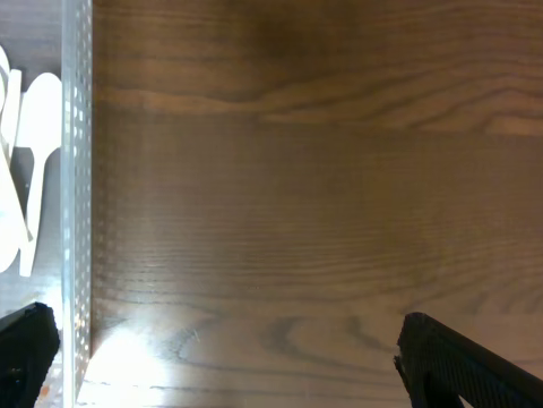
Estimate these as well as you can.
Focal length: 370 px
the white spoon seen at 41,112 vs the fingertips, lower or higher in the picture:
Higher.
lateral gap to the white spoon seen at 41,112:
Left 6.0 inches.
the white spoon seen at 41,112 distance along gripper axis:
9.1 inches.
